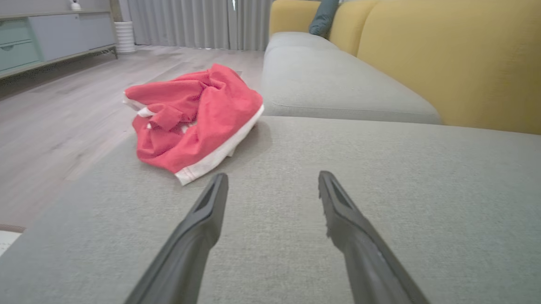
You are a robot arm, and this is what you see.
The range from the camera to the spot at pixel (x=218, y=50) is 3448mm.
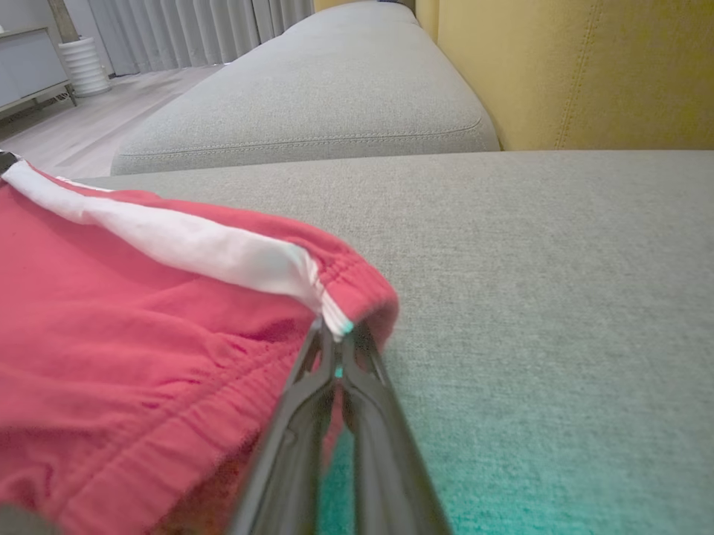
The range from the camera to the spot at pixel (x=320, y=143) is 472mm.
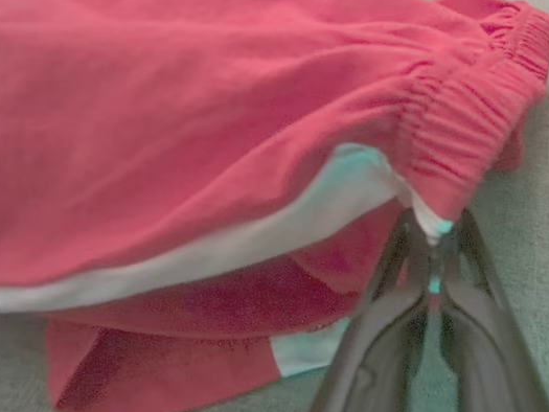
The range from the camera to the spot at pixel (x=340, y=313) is 143mm.
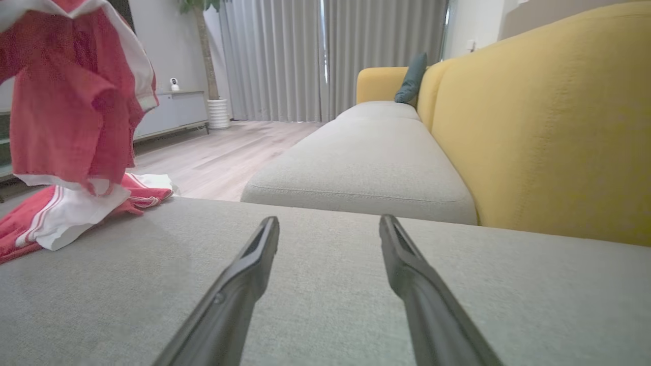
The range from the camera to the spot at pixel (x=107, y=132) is 309mm.
